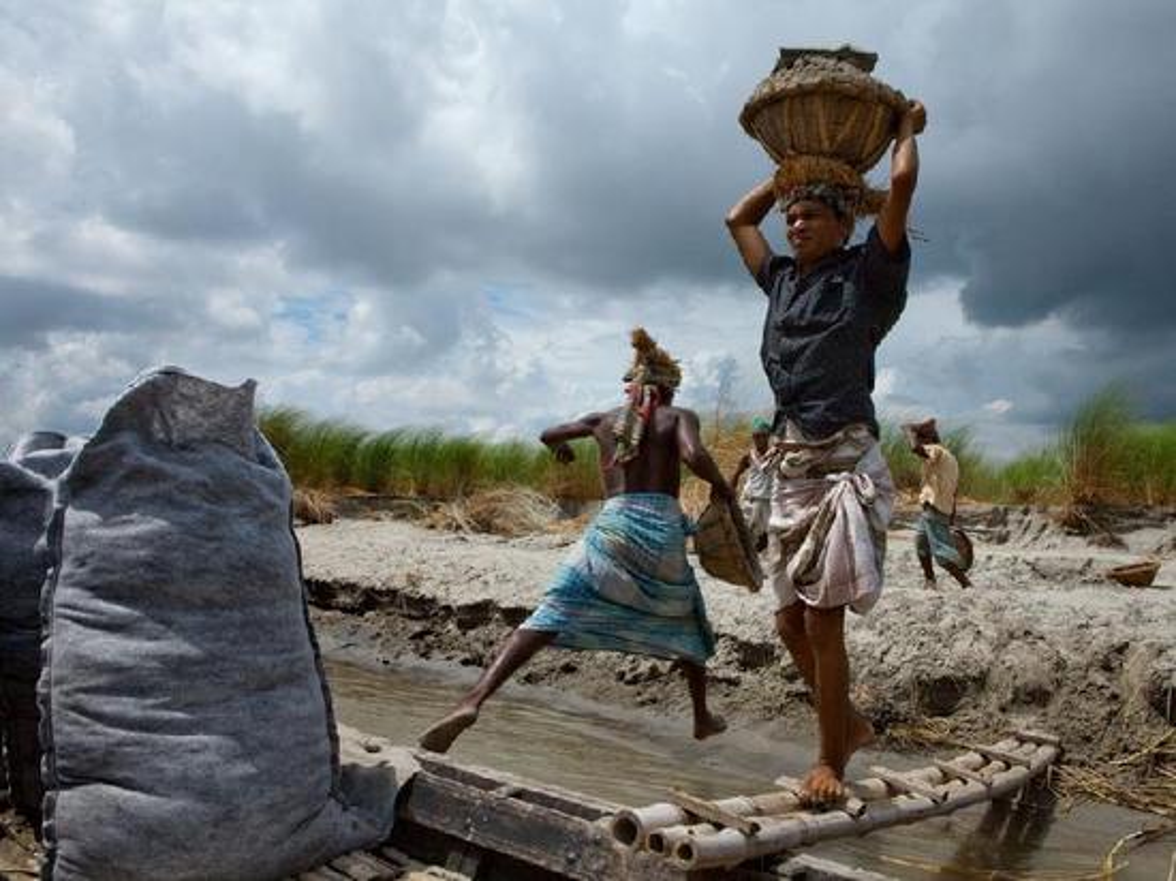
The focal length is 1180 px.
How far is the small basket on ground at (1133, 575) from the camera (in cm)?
869.5
